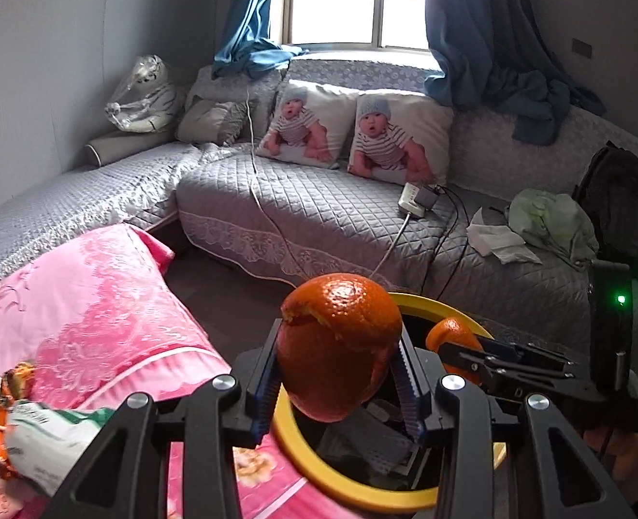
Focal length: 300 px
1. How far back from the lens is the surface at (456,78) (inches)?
about 34.1 in
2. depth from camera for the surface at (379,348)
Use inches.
about 3.3 in
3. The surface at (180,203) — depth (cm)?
about 109.3 cm
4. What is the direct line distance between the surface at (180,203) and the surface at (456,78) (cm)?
about 117.6 cm
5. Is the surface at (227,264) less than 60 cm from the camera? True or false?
false
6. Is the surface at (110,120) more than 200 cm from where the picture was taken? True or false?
false
